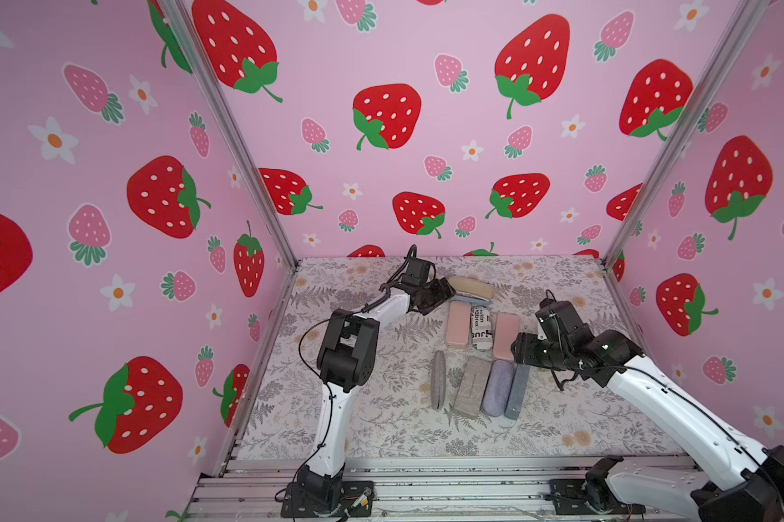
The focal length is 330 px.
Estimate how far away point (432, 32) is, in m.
0.75
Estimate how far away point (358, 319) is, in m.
0.64
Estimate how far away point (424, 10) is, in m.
0.72
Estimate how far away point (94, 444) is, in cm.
54.9
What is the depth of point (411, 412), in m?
0.89
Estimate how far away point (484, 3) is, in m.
0.71
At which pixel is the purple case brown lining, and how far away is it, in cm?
(500, 381), 90.3 cm
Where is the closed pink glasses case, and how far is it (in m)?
(458, 318), 1.062 m
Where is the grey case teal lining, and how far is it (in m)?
(469, 394), 0.878 m
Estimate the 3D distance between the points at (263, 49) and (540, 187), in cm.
81.4
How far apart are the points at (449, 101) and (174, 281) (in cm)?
77.1
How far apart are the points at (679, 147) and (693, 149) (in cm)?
3.2
